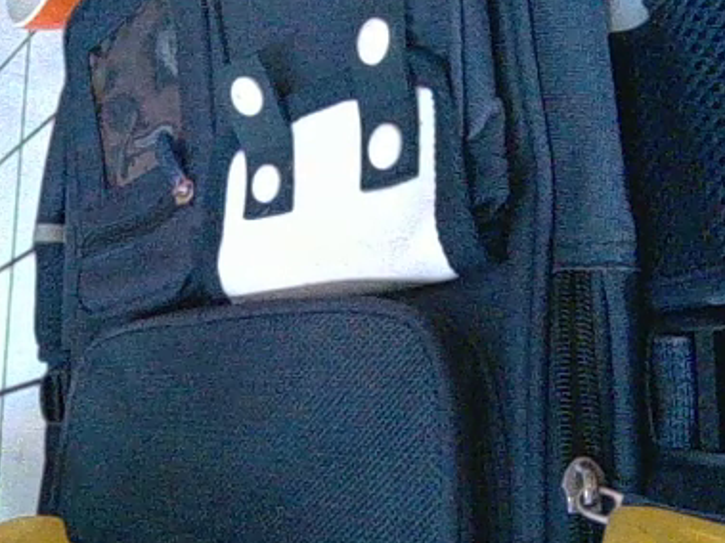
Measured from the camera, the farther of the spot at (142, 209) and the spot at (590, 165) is the spot at (142, 209).
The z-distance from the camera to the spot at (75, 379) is 34.9cm.
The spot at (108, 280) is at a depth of 35.4cm.
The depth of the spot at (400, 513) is 20.1cm.
